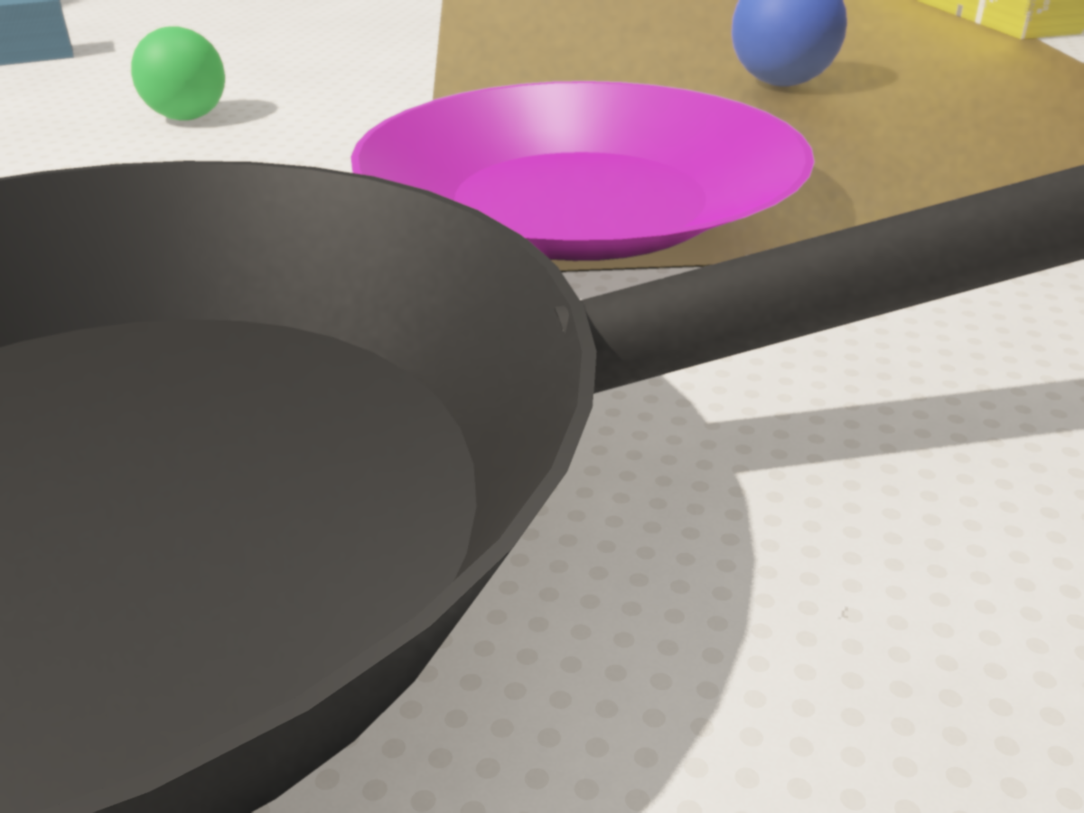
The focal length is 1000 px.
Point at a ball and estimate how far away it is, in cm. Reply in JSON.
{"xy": [178, 73], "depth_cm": 45.8}
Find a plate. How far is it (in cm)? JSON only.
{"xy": [593, 162], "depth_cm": 41.7}
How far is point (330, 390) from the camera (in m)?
0.273
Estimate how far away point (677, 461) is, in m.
0.252
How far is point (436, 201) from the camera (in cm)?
27.9
